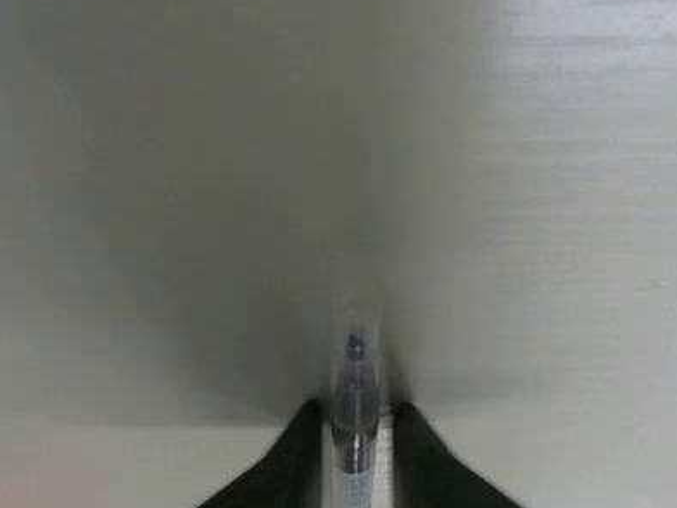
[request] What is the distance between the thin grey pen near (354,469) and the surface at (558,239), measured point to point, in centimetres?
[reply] 7.9 cm
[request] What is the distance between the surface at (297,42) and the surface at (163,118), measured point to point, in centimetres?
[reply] 2.1 cm
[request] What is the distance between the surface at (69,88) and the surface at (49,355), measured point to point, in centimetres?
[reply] 6.3 cm
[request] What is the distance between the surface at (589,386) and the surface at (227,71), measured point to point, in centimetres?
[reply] 9.9 cm
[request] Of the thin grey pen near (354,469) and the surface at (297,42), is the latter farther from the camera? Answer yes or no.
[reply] no
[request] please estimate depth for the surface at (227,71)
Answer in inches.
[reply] 3.4 in
